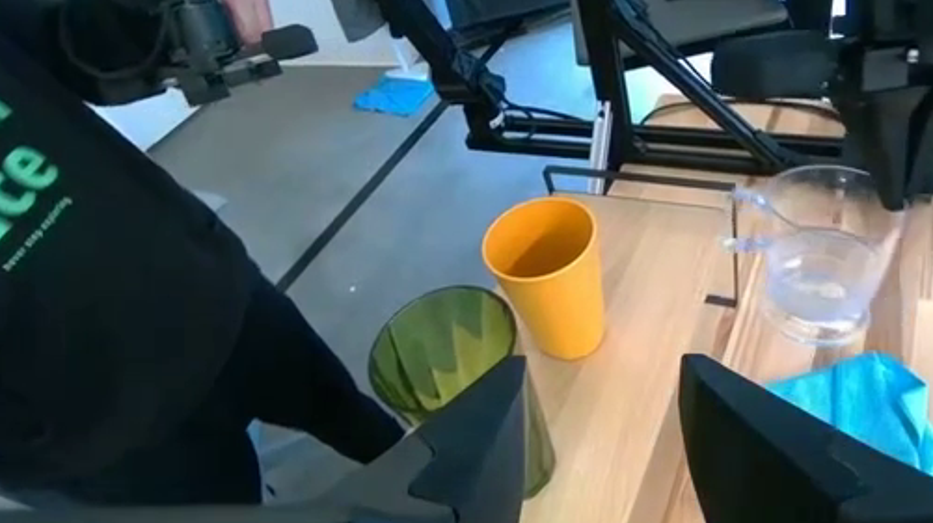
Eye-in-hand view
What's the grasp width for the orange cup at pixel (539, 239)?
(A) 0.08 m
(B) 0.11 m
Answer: (A) 0.08 m
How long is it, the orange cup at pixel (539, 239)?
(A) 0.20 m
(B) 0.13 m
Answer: (B) 0.13 m
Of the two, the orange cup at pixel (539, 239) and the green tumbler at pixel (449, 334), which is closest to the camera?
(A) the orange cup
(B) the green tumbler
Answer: (B) the green tumbler
